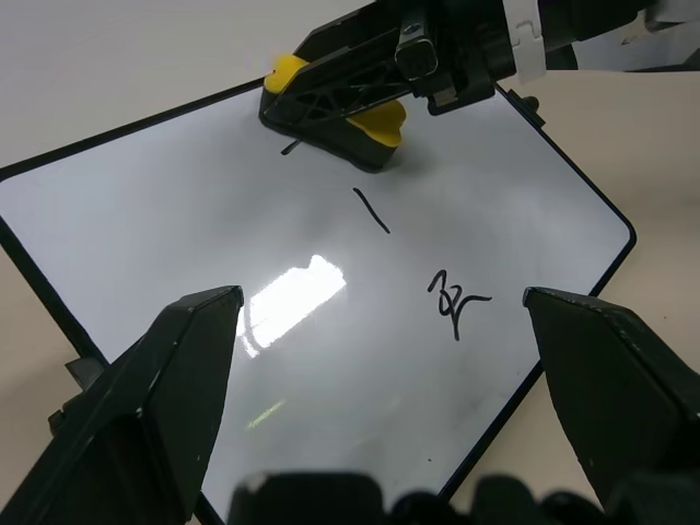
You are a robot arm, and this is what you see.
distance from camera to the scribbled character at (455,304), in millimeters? 200 millimeters.
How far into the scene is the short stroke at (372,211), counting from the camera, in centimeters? That's 20 centimeters.
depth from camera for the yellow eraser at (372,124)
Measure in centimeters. Maybe 20 centimeters.
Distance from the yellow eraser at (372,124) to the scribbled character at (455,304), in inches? Somewhere around 4 inches.
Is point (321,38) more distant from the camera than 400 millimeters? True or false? False.
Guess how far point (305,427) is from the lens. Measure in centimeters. It's 16 centimeters away.
